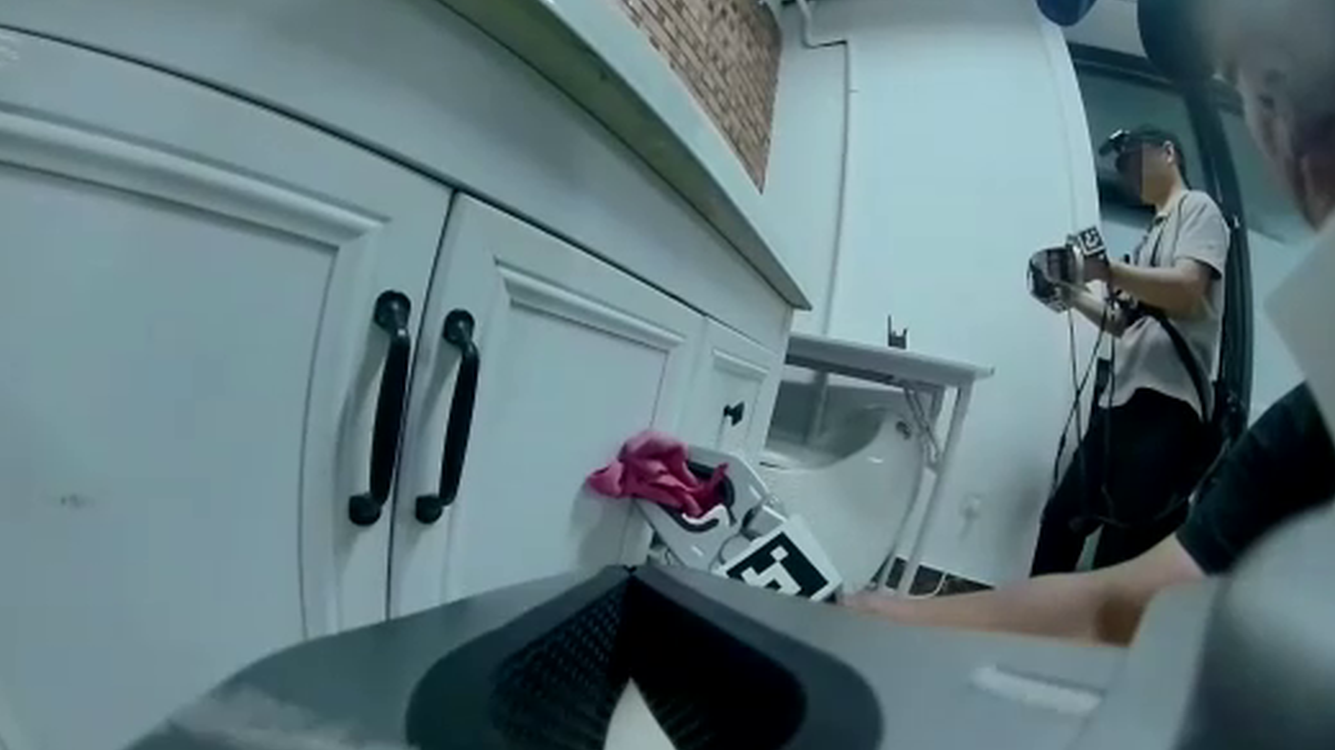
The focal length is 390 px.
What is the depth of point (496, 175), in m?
0.203
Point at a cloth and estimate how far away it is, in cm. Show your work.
Location: (653, 468)
Opposite edges: (613, 459), (722, 488)
Apparent size = √((722 - 613)² + (488 - 459)²) = 113 px
Real size ≈ 9.8 cm
Distance from the camera = focal length × real size / apparent size = 390 × 9.8 / 113 = 33.8 cm
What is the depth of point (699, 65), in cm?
109.5
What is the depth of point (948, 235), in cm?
119.9
